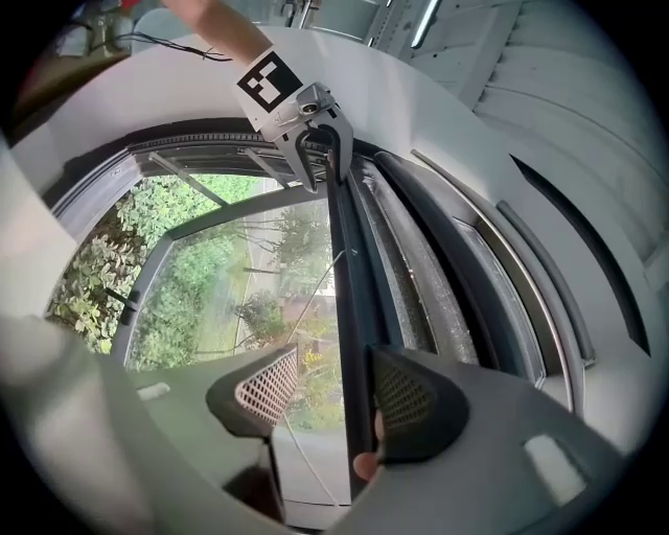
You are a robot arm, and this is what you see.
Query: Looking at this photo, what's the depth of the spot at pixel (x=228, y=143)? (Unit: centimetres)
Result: 28.4
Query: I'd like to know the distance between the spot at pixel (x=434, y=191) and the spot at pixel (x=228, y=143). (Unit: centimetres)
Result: 65.9
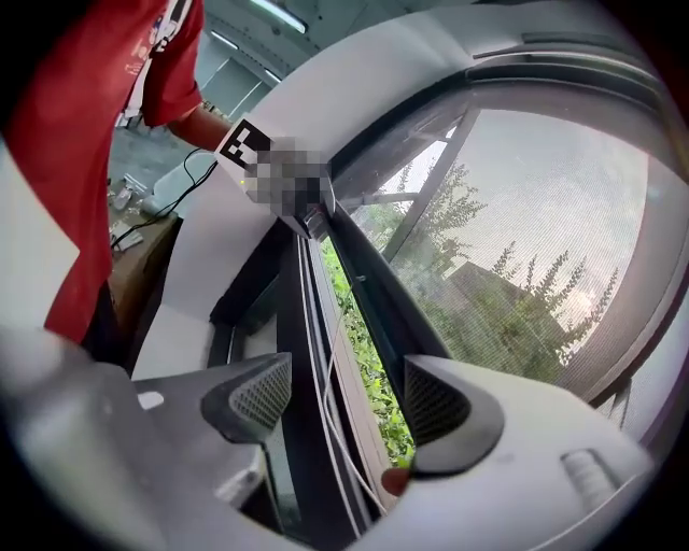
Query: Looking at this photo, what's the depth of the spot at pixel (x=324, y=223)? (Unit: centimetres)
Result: 26.7
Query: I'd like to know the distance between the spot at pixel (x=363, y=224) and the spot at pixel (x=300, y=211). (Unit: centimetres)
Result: 31.5
